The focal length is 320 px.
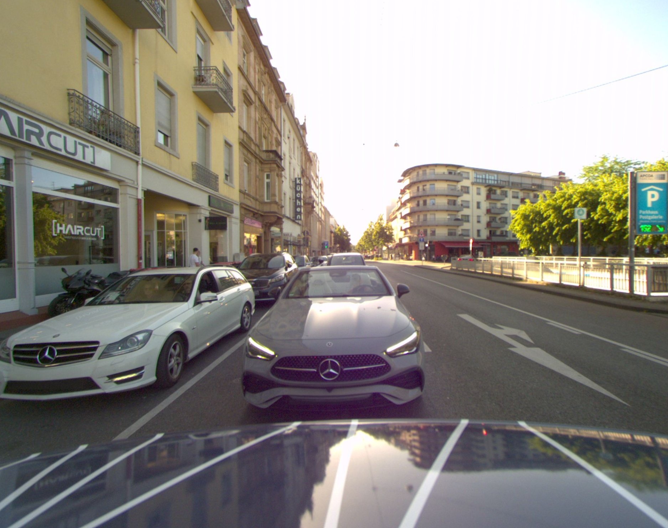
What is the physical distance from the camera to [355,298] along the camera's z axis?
518cm

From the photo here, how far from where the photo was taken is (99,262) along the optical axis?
1103cm

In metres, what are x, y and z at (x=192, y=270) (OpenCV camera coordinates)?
(-5.11, 0.21, 12.23)

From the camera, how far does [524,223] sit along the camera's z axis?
31624 mm

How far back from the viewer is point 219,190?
1663cm

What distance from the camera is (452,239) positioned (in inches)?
2318

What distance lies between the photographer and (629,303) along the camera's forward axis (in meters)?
9.32

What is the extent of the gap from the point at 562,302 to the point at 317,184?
54702 mm

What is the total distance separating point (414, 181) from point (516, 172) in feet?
76.1

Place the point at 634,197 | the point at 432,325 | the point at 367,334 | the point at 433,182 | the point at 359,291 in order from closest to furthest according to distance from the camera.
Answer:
1. the point at 367,334
2. the point at 359,291
3. the point at 432,325
4. the point at 634,197
5. the point at 433,182

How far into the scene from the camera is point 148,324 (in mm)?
4271

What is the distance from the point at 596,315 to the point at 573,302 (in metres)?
2.62

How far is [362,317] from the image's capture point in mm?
3731

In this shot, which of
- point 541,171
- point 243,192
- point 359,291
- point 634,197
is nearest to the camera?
point 359,291

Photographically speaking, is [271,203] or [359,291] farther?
[271,203]

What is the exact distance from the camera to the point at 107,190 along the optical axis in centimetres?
960

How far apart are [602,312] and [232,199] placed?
17103 mm

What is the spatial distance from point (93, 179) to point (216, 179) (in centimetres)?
715

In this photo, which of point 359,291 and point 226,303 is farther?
point 226,303

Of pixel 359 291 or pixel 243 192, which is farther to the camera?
pixel 243 192

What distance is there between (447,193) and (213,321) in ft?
195

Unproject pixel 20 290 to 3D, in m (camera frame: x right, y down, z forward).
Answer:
(-6.37, 0.53, 7.11)

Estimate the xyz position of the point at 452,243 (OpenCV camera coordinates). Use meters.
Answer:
(22.18, -3.82, 58.93)
